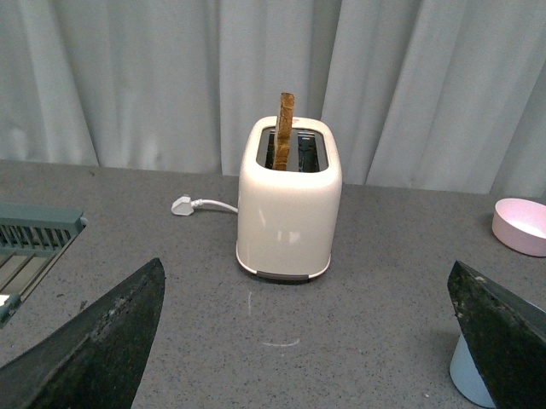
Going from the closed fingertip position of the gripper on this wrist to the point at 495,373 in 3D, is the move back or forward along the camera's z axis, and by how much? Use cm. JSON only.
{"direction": "back", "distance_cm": 2.1}

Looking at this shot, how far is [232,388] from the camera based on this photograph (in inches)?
13.61

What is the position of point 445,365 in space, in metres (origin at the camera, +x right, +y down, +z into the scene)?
(0.195, 0.176, 0.380)

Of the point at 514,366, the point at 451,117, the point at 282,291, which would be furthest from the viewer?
the point at 451,117

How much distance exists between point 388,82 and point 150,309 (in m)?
0.618

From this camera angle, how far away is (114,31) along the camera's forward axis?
0.578 m

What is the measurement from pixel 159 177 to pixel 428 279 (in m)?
0.529

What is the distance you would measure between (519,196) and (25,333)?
2.909ft

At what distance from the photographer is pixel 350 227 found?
1.932 ft

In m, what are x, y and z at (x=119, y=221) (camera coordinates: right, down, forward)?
(-0.258, 0.019, 0.570)

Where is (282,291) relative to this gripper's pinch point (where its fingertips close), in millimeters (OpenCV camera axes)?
(3, 92, 356)

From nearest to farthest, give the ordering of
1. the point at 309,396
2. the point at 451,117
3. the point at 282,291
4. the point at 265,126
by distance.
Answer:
1. the point at 309,396
2. the point at 282,291
3. the point at 265,126
4. the point at 451,117

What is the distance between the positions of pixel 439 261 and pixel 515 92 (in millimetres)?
338

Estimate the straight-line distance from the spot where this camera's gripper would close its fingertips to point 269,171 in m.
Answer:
0.298

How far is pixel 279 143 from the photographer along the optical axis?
0.394 meters

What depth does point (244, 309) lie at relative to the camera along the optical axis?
0.429 metres

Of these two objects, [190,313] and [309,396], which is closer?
[309,396]

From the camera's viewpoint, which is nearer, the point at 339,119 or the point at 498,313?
the point at 498,313

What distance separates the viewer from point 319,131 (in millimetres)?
499

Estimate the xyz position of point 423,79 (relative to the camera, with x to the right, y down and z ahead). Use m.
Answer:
(0.257, -0.221, 0.575)

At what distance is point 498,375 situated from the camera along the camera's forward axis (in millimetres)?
80

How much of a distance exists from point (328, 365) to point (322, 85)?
46.6 centimetres

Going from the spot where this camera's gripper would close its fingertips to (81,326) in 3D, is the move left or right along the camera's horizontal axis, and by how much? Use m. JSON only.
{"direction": "left", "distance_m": 0.050}

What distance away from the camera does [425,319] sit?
0.431m

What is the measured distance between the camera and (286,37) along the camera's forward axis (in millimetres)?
561

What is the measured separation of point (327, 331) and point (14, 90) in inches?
27.85
